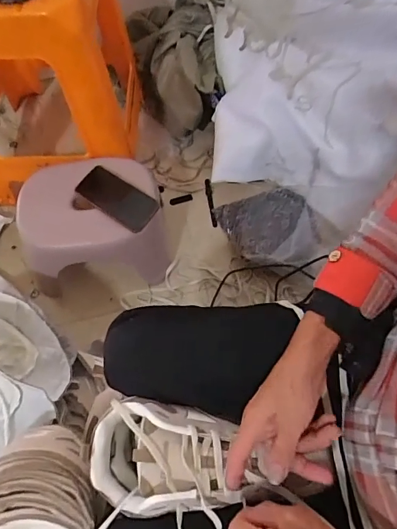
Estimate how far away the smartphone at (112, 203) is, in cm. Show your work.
Edges: (84, 176), (151, 220)
Real span across the line of sight ≈ 15.6 cm
Apparent span = sqrt((151 - 84)^2 + (220 - 176)^2) = 80 px
Focal length ≈ 410 px
Depth = focal length * real span / apparent span = 410 * 15.6 / 80 = 80.0 cm
